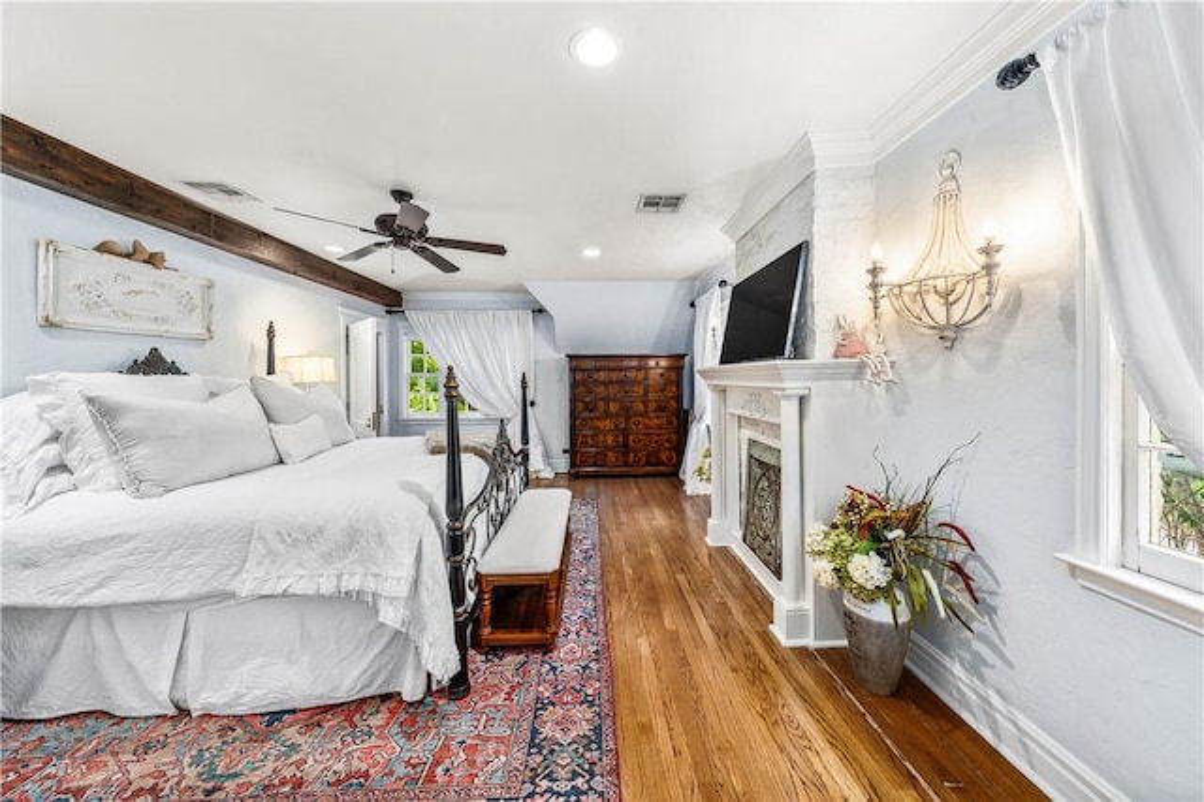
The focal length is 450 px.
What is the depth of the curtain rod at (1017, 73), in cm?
132.6
